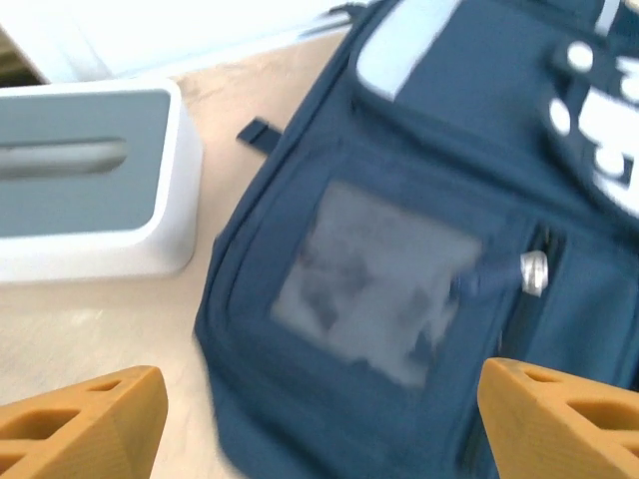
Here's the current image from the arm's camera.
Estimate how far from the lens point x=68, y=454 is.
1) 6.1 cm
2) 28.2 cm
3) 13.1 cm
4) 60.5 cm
1
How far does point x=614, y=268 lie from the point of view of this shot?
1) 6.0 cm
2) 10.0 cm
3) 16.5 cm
3
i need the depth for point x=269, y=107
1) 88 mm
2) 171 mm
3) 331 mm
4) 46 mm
3
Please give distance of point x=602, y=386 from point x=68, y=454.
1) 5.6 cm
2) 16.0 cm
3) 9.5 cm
3
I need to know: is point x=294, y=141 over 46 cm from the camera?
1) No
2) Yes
1
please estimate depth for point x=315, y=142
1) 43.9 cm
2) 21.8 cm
2
